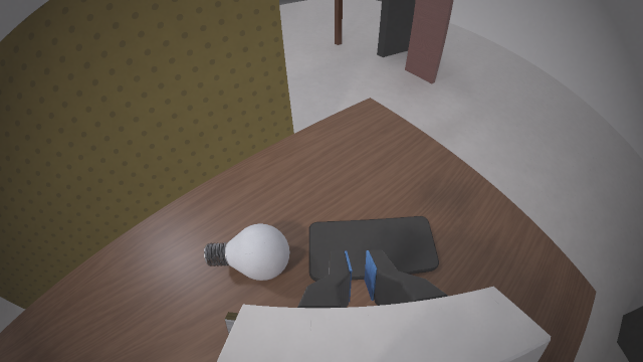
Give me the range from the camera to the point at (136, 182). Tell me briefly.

Depth: 0.58 meters.

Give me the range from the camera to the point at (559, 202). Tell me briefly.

Maybe 0.97 meters.

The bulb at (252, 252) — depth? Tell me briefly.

0.21 meters or so.

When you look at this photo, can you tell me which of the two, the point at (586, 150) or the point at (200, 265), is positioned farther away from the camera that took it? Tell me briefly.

The point at (586, 150) is farther.

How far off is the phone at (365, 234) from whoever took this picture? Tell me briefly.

It's 0.27 meters away.

